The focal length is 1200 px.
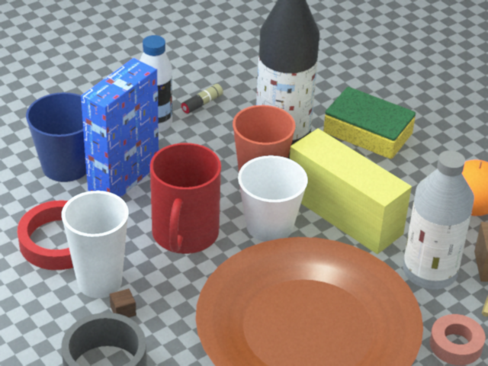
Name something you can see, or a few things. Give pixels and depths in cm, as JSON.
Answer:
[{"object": "cup", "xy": [97, 250], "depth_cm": 135.7}, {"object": "mug", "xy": [185, 207], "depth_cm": 143.0}]

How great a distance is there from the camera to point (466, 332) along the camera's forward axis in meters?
1.388

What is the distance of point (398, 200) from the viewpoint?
145.8cm

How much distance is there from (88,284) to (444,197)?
16.76 inches

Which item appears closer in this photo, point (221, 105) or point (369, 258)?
point (369, 258)

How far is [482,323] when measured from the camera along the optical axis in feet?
4.633

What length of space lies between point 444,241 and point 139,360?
1.252ft

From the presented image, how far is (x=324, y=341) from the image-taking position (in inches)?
54.24

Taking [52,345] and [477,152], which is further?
[477,152]

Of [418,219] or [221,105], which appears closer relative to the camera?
[418,219]

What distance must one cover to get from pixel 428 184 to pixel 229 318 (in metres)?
0.276

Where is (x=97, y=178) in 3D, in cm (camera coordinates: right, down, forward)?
(-18.5, -0.6, 152.4)

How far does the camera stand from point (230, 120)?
1680mm

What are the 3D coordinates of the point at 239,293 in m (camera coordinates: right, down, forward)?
(-0.006, 0.131, 1.422)

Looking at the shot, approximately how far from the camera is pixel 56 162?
5.060 ft

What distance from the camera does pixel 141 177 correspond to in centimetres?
157.6

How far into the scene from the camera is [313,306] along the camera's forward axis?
1.418 m

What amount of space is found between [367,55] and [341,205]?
386mm
